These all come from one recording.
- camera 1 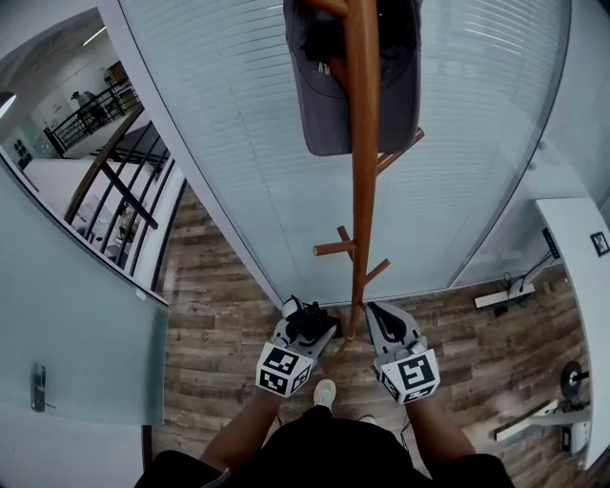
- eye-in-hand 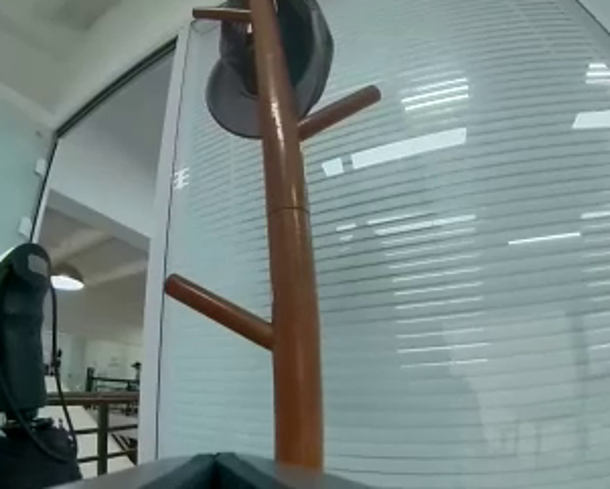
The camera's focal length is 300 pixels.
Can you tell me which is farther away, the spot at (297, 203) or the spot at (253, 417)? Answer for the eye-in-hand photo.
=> The spot at (253, 417).
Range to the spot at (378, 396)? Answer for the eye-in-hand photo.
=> 16.7 inches.
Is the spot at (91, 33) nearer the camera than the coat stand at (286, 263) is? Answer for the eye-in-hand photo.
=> No.
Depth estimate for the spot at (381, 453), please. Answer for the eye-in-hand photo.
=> 15.4 inches.
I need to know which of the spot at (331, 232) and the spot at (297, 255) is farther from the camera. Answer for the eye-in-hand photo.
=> The spot at (331, 232).
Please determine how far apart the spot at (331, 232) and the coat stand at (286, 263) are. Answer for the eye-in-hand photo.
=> 13.6 inches.
